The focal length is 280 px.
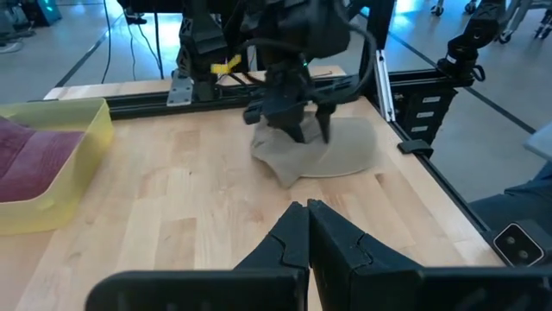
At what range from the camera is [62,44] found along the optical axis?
336.4cm

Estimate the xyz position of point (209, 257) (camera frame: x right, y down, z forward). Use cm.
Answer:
(-8.6, 12.2, 34.6)

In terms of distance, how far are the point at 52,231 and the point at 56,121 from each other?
0.241 meters

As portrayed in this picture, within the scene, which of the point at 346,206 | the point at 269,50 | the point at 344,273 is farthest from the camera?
the point at 346,206

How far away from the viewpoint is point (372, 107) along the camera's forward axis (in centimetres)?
61.1

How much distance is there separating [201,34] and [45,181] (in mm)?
338

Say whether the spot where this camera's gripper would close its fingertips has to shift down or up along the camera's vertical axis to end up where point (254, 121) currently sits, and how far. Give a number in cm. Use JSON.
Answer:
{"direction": "up", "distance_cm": 7.6}

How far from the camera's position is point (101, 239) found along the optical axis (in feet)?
1.198

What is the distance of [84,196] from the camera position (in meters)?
0.421

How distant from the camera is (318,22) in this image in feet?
0.962

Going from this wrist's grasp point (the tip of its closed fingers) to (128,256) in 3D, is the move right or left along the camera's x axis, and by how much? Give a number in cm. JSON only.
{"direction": "left", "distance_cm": 19.7}

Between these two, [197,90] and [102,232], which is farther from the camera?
[197,90]

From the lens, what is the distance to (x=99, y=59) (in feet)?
9.891

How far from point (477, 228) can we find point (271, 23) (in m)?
0.380

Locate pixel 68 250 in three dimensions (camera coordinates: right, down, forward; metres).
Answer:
(-0.268, 0.117, 0.353)

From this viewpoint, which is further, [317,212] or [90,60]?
[90,60]

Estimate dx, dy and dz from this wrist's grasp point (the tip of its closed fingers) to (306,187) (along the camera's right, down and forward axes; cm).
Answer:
(3.4, 2.7, 32.4)

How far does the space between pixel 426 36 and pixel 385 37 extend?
11.484 ft

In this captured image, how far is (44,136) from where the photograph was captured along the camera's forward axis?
0.414 meters

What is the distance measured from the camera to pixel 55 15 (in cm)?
406.2

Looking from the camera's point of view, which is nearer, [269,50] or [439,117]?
[269,50]

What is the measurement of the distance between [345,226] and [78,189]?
0.449m

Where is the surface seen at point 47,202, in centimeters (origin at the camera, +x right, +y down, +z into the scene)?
(-28.8, 5.5, 34.4)

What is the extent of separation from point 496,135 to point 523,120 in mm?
367

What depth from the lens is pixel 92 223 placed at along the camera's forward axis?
0.384 meters

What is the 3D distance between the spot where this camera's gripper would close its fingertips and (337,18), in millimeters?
265

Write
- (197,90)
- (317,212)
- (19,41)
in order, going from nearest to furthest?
(317,212), (197,90), (19,41)
